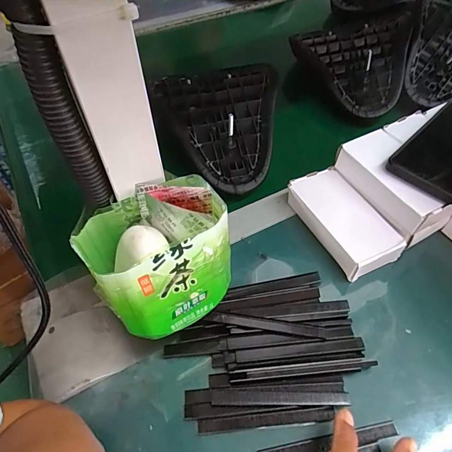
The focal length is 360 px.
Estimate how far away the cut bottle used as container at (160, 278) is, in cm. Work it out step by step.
Edge pixels: (78, 257), (224, 202)
Actual size ≈ 12.1 cm
Size in the image = sqrt((224 - 78)^2 + (257 - 202)^2) = 156 px
Distance = focal length * actual size / size in the image = 360 * 12.1 / 156 = 27.9 cm
